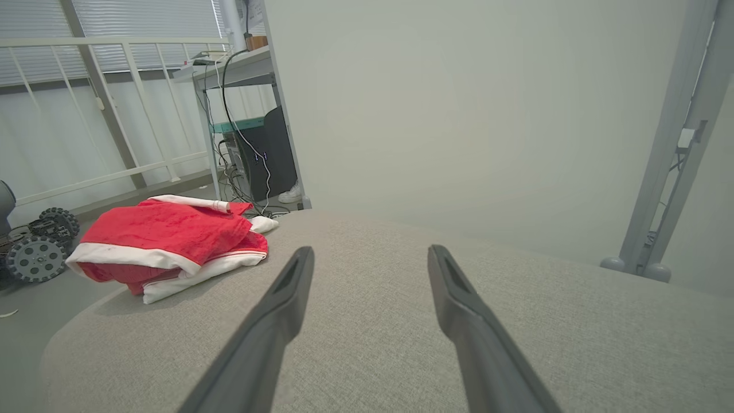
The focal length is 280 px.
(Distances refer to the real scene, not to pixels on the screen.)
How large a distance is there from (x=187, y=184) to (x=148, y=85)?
31.78 inches

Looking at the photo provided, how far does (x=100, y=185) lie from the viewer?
2098mm

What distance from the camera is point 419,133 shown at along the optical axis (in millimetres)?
706

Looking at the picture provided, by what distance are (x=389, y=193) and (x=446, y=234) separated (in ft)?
1.291

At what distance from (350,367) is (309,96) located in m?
0.835

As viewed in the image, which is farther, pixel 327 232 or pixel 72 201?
pixel 72 201

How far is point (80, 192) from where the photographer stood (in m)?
2.027

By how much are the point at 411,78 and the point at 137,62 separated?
2423mm

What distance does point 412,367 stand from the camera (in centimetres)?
22.2

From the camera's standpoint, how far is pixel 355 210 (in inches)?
37.88

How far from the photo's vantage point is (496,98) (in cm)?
57.2

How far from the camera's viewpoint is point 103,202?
2074 millimetres

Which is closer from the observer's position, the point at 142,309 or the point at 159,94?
the point at 142,309

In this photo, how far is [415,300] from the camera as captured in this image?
295 mm

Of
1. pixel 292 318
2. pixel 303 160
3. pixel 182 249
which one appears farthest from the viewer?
pixel 303 160

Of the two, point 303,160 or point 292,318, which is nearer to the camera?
point 292,318

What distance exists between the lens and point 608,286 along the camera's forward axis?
301 millimetres

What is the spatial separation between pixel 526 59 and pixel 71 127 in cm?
281.9

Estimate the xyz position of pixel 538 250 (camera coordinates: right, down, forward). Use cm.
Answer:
(38.1, 10.2, 62.1)

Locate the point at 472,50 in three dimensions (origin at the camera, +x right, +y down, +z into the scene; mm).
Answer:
(215, -313, 567)

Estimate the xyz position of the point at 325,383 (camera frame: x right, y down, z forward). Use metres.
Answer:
(-0.032, 0.141, 0.220)

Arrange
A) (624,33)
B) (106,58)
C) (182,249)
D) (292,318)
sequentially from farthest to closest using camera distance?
(106,58) → (624,33) → (182,249) → (292,318)

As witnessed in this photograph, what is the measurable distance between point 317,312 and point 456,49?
0.577 metres
